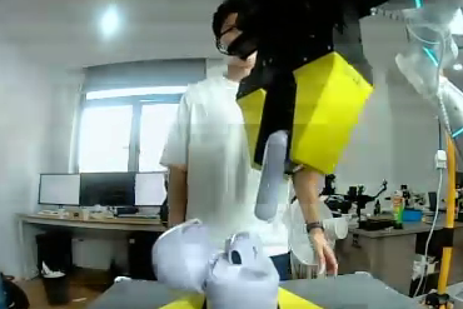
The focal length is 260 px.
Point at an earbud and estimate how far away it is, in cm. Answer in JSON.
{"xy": [272, 178], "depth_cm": 9.4}
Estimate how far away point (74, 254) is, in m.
2.54
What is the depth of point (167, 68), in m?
2.82
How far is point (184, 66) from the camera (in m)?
2.84
